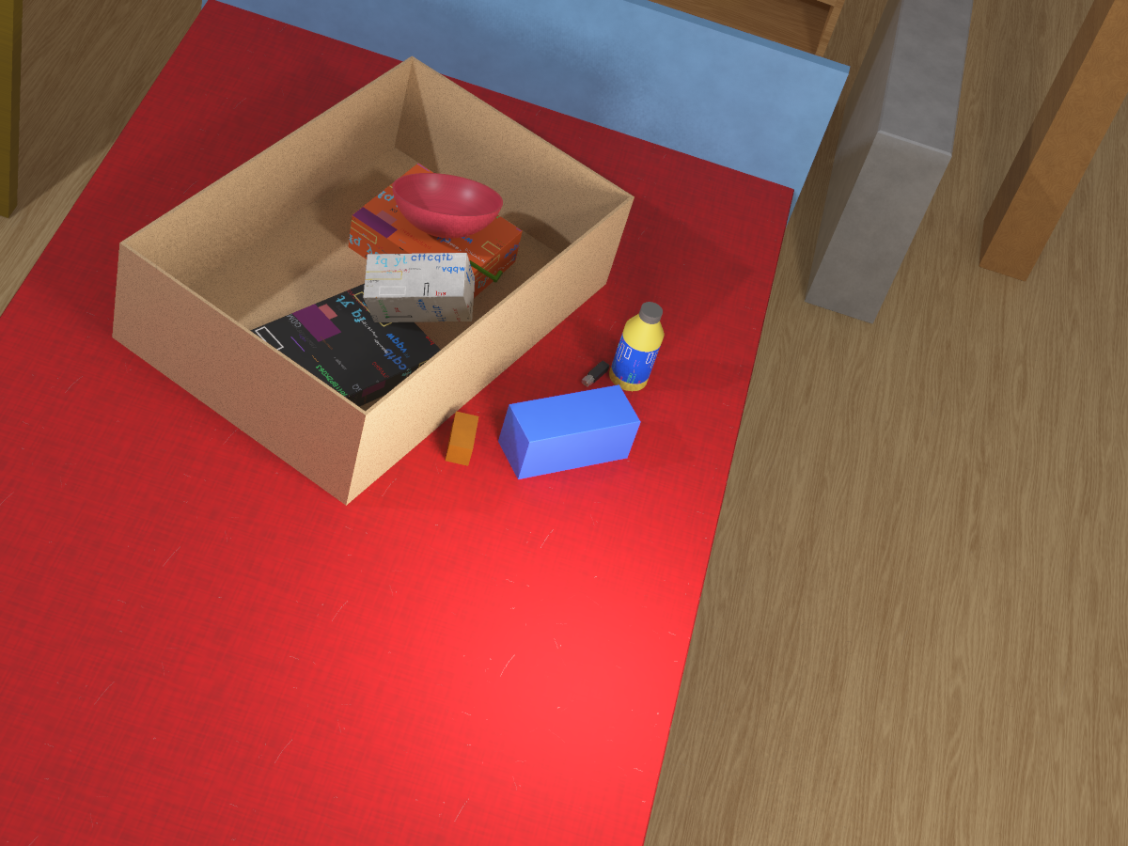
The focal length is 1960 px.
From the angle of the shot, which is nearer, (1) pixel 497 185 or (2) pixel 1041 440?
(1) pixel 497 185

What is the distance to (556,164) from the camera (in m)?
2.80

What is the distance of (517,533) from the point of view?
2513 millimetres

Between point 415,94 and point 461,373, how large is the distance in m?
0.54

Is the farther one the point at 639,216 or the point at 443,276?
the point at 639,216

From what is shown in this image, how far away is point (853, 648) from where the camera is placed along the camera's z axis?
11.588 feet

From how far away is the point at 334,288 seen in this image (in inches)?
107.73

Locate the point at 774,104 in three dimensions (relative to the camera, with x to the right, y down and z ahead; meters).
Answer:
(0.323, -0.489, 3.022)

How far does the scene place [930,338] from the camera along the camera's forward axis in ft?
13.63

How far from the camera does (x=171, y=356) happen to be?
8.304ft

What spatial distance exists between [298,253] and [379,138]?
0.827 ft

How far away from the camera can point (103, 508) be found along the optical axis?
94.27 inches

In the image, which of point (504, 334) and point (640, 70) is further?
point (640, 70)

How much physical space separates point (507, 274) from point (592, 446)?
36.7 cm

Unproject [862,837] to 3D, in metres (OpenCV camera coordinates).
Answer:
(0.495, 0.687, 3.260)

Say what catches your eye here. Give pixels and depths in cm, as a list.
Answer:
- bottle (637,349): 267.4 cm
- block (462,438): 255.9 cm

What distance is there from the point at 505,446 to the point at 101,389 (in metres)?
0.53

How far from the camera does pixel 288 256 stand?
9.052ft
